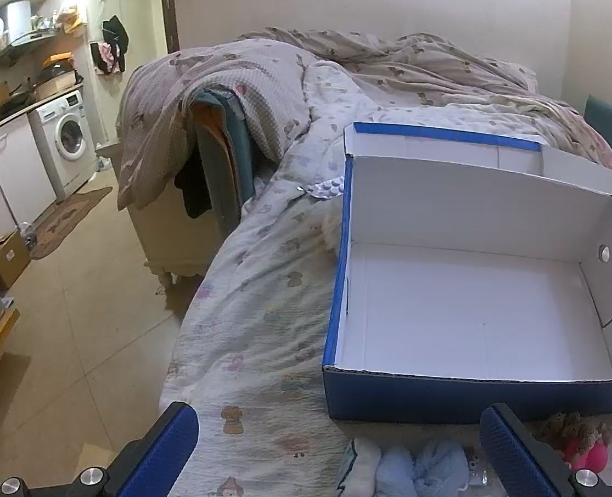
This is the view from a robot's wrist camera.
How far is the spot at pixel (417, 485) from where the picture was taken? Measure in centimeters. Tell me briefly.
It's 19 centimetres away.

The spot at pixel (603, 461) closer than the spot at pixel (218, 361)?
Yes

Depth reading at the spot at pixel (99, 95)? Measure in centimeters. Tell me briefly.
The depth is 244 centimetres.

